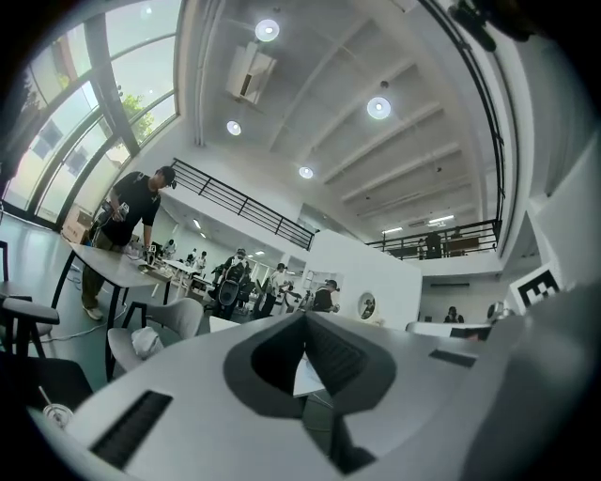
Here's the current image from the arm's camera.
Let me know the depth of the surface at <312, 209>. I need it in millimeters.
6993 millimeters

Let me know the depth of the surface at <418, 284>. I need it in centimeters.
204.1 centimeters

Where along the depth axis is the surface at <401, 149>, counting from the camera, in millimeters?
3920 millimeters

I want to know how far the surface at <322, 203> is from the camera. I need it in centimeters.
667.3 centimeters

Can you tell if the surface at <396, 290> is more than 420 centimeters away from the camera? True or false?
false

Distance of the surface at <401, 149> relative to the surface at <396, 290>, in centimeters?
487.4 centimeters

